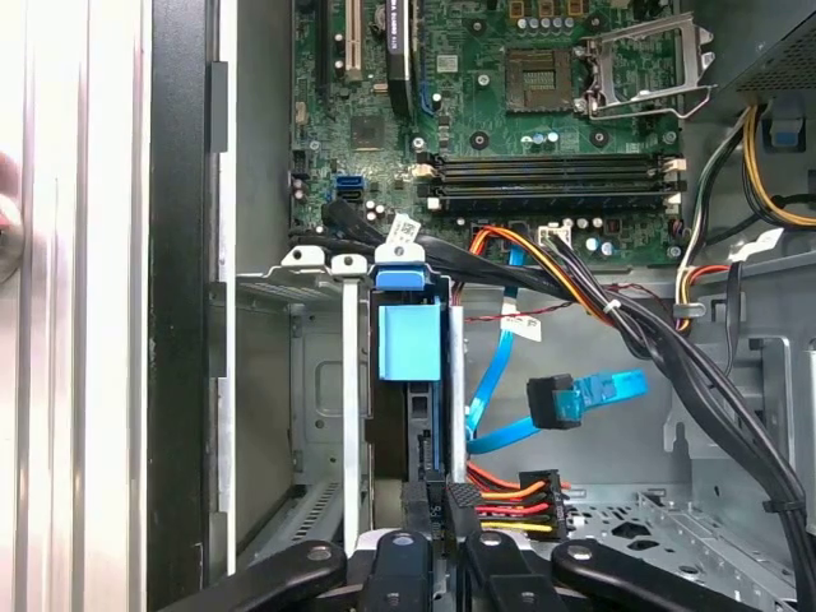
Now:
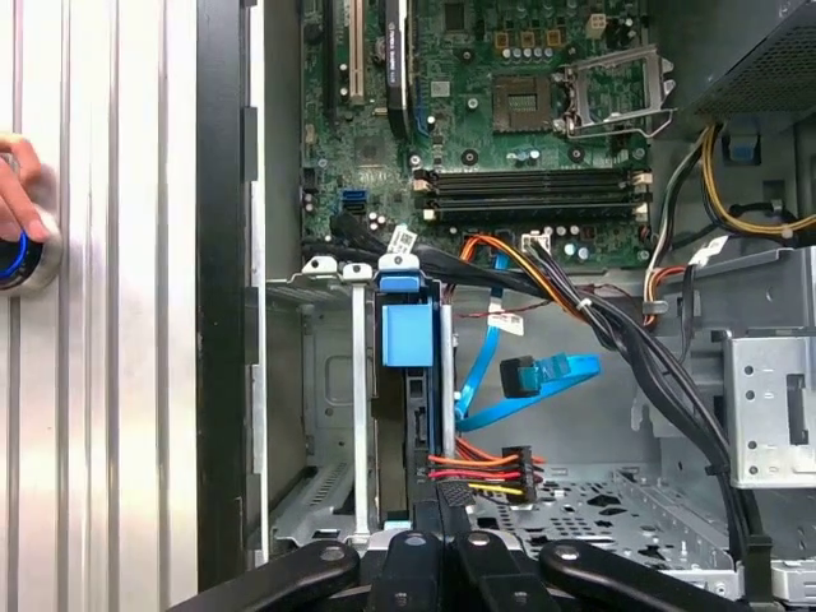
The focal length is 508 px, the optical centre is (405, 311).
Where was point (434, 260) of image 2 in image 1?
[440, 254]
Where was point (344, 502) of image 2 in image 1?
[334, 534]
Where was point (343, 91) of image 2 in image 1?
[338, 64]
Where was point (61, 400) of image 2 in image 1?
[22, 408]
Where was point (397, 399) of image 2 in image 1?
[396, 417]
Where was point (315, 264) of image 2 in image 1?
[297, 255]
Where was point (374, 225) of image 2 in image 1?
[371, 214]
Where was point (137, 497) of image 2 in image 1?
[105, 517]
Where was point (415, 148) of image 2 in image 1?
[418, 129]
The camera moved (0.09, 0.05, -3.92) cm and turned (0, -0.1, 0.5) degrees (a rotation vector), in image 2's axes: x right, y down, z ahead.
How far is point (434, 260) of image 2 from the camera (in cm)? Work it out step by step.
Same point in image 1: (440, 254)
Lens distortion: small
Without the rotation = (440, 254) rotated by (0, 0.1, -0.5) degrees = (440, 254)
Shift in x = 440 - 434 = 6 px, too small to triangulate
Depth by eye ≈ 29.0 cm
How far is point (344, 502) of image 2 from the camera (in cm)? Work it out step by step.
Same point in image 1: (334, 534)
Lens distortion: small
Without the rotation = (334, 534) rotated by (0, 0.1, -0.5) degrees = (337, 535)
Shift in y = 535 - 502 = 33 px
Pixels from centre = 535 - 311 = 224 px
Depth = (focal length · move down - pixels from centre · move ahead) / shift = (508 · 0.05 - 224 · (-3.92)) / 33 = (25.4 - (-878.08)) / 33 = 903.48 / 33 = 27.4 cm
